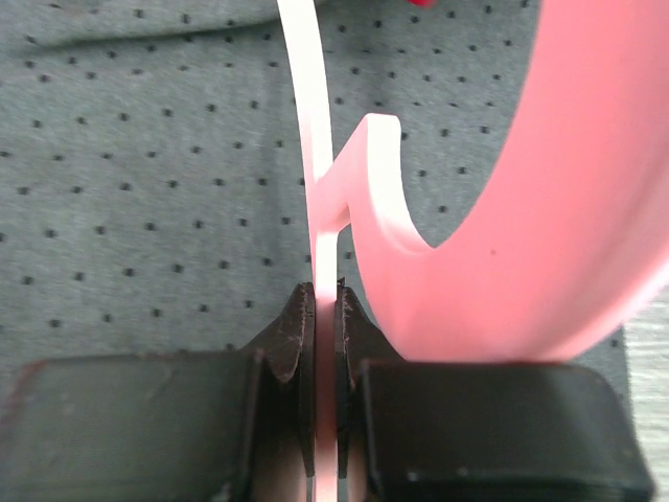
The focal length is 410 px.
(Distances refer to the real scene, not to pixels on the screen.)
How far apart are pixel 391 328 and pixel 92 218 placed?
0.655 feet

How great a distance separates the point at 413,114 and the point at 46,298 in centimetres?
22.5

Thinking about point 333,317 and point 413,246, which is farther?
point 333,317

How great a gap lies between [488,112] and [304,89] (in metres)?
0.137

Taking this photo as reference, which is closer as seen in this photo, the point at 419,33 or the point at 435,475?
the point at 435,475

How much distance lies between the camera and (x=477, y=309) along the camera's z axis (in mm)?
60

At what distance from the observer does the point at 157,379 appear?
0.111 ft

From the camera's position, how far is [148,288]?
22.0 centimetres

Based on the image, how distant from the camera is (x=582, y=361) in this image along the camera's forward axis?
222 millimetres

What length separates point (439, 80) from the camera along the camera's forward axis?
23.4 centimetres

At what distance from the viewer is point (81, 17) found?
23.1 cm

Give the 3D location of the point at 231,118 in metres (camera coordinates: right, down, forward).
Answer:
(-0.059, -0.074, 0.229)

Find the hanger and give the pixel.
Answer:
(544, 188)

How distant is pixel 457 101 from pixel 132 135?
0.184 metres

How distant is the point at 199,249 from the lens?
0.222m

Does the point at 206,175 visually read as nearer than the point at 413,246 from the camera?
No

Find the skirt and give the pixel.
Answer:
(137, 178)

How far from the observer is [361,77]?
9.17 inches

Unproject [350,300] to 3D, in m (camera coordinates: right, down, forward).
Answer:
(0.005, 0.016, 0.127)
